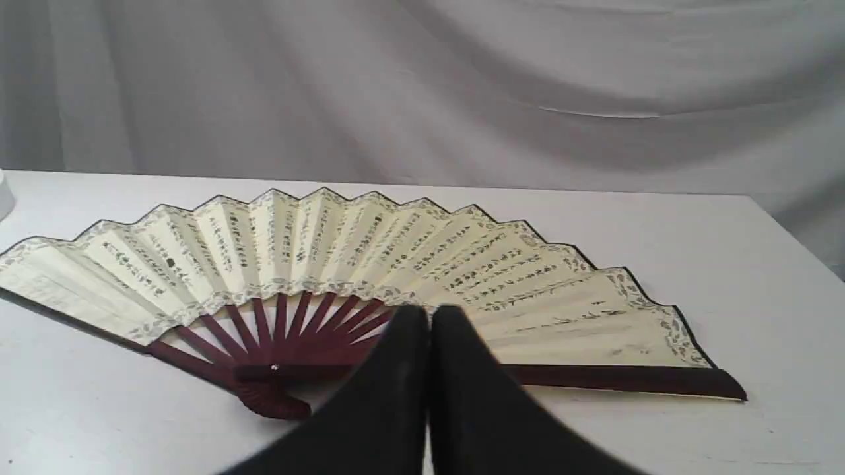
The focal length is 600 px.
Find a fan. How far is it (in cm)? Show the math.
Location: (236, 287)
Edge pixels: (46, 312), (641, 289)
Span in pixels = √((641 − 46)² + (312 − 289)²) = 595 px
Real span ≈ 47.1 cm
Depth = focal length × real span / span in pixels = 600 × 47.1 / 595 = 47.5 cm
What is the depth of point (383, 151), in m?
1.516
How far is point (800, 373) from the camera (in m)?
0.427
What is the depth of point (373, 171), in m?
1.536
